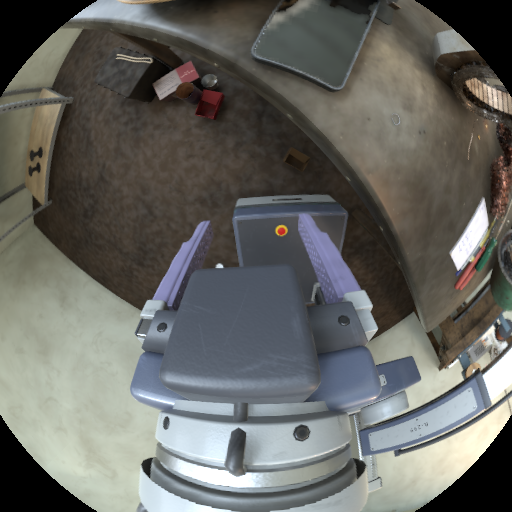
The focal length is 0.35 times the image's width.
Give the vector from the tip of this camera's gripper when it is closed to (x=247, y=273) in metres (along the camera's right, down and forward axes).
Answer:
(-0.001, 0.034, -0.117)

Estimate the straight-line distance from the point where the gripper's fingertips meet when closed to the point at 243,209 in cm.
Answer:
59.6

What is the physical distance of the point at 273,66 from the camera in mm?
83

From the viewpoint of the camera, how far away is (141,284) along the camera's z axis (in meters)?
1.282

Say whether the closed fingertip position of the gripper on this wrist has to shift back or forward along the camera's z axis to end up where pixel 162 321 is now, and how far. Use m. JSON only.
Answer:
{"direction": "back", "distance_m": 0.105}

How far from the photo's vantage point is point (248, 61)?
0.269ft

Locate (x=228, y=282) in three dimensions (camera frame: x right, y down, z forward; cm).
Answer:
(-0.7, 0.7, 4.6)

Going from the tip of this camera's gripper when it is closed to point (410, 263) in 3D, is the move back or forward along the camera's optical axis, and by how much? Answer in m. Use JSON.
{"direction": "forward", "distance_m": 0.032}

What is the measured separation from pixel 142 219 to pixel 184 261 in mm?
1089

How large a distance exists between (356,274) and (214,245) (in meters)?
1.032

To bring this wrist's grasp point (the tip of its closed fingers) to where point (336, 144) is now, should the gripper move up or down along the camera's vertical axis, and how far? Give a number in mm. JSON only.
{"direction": "up", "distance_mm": 66}

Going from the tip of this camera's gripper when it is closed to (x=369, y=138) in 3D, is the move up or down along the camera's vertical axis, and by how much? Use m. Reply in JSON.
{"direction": "up", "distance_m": 0.076}

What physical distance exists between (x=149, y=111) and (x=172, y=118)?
15.0 cm

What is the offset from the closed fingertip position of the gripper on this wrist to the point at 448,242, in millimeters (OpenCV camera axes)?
(314, 7, 8)

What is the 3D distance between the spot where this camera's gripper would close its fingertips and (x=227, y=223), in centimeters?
84.6

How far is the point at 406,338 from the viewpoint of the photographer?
1.526 meters

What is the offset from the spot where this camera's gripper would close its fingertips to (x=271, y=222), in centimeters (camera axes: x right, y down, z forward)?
(6.2, -10.2, 53.3)

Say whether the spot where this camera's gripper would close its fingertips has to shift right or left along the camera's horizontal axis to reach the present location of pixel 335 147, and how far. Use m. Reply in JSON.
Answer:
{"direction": "right", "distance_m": 0.069}

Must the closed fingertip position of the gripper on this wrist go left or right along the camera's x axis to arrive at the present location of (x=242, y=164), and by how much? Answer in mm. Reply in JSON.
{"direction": "left", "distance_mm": 64}

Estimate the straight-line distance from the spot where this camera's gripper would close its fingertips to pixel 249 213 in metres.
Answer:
0.546
